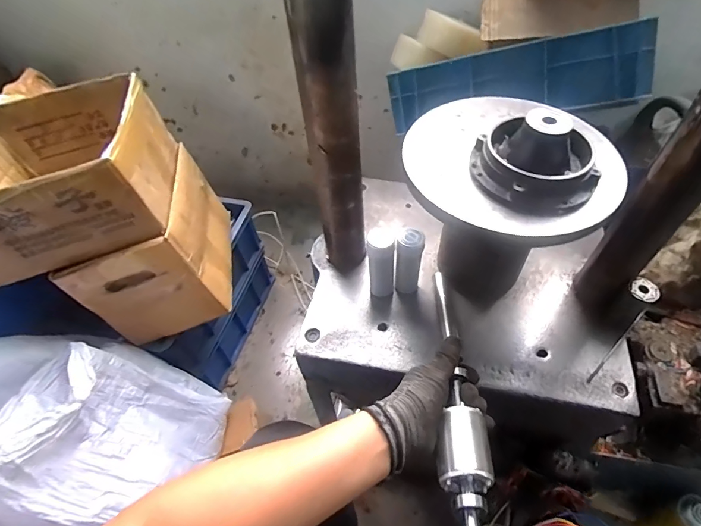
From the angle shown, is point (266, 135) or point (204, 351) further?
point (266, 135)

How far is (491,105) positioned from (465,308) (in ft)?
0.96

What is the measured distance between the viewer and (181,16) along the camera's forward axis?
106.0 cm

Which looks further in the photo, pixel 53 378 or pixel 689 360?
pixel 53 378

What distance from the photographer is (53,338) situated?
0.70 meters

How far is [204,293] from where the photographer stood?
0.70m

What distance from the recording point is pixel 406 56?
802mm

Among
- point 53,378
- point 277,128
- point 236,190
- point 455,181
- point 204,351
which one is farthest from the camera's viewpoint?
point 236,190

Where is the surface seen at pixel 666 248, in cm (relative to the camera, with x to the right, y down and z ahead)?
(54.8, -2.5, 63.8)

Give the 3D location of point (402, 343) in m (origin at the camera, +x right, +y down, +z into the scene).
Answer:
(0.075, 0.114, 0.553)

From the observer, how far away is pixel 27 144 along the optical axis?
753mm

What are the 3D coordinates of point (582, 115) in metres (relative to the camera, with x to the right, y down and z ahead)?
(0.476, -0.302, 0.768)

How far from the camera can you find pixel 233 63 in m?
1.05

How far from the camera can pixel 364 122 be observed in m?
1.15

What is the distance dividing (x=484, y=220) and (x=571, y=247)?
0.31m

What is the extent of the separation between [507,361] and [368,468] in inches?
9.87

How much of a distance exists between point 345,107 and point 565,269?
429mm

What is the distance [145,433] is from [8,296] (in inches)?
14.08

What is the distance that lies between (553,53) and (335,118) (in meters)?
0.42

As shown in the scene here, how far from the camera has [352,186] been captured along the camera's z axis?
1.710 ft

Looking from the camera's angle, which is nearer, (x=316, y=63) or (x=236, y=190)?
(x=316, y=63)

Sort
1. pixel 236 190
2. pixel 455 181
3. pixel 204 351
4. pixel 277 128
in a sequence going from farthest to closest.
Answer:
pixel 236 190 → pixel 277 128 → pixel 204 351 → pixel 455 181

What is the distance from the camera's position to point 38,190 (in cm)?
53.3
